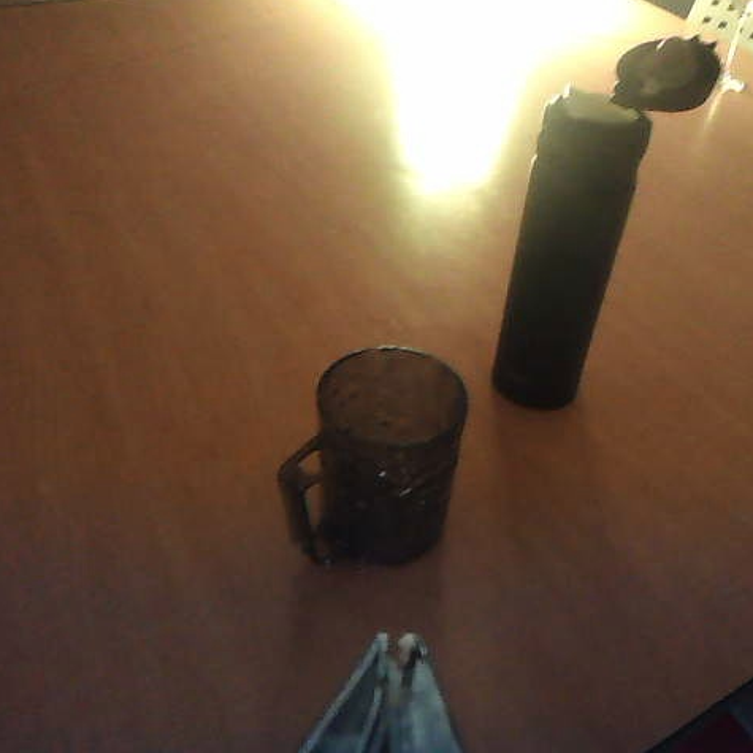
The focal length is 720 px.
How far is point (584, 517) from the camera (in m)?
0.449
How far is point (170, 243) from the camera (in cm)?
64.2
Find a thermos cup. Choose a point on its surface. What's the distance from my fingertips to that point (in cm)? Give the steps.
Where the fingertips would meet: pixel (393, 663), depth ≈ 9.5 cm
Thermos cup: pixel (565, 254), depth ≈ 44.9 cm
Forward = object depth - fingertip depth = 44.9 - 9.5 = 35.4 cm
Right of the fingertips ≈ 7.3 cm
Down from the fingertips ≈ -11.3 cm
Total distance = √(forward² + right² + down²) = √(35.4² + 7.3² + (-11.3)²) = 37.9 cm
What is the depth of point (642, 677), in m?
0.371
